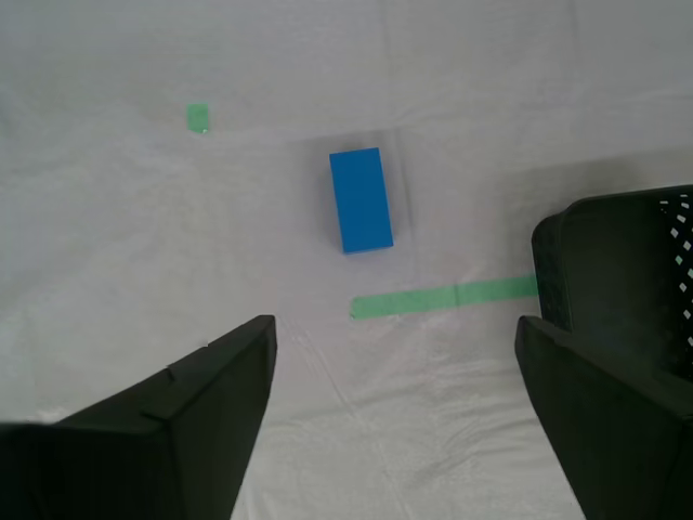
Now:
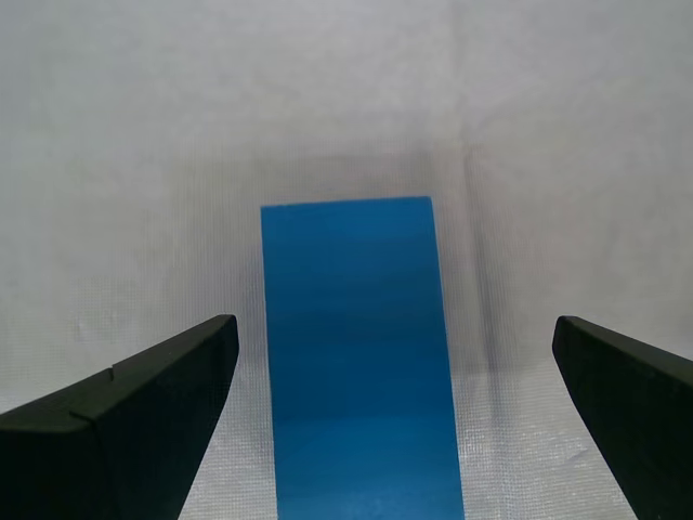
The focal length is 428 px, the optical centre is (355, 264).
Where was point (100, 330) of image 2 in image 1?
[270, 201]
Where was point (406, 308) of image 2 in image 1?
[373, 180]
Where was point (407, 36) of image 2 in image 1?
[371, 83]
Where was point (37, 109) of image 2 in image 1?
[236, 123]
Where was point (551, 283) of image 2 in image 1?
[428, 175]
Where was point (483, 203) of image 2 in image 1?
[402, 147]
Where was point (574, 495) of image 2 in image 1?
[437, 247]
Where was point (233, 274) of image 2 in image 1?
[314, 179]
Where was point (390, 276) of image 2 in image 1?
[367, 171]
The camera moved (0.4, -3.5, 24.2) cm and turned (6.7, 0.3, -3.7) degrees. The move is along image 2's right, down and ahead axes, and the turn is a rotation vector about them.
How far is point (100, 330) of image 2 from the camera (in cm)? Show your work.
Match in image 1: (270, 201)
Lens distortion: small
Without the rotation = (270, 201) rotated by (-6.7, -0.3, 3.7) degrees = (271, 246)
Parallax in x = 271 - 100 = 171 px
Pixels from centre = 271 - 355 = -84 px
Depth = (focal length * move right - pixels from centre * move ahead) / parallax = (428 * 0.4 - (-84) * 24.2) / 171 = (171.2 - (-2032.8)) / 171 = 2204 / 171 = 12.9 cm
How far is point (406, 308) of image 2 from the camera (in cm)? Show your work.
Match in image 1: (373, 180)
Lens distortion: small
Without the rotation = (373, 180) rotated by (-6.7, -0.3, 3.7) degrees = (374, 232)
Parallax in y = 232 - 308 = -76 px
Pixels from centre = 232 - 264 = -32 px
Depth = (focal length * move down - pixels from centre * move ahead) / parallax = (428 * (-3.5) - (-32) * 24.2) / (-76) = (-1498 - (-774.4)) / (-76) = -723.6 / (-76) = 9.5 cm
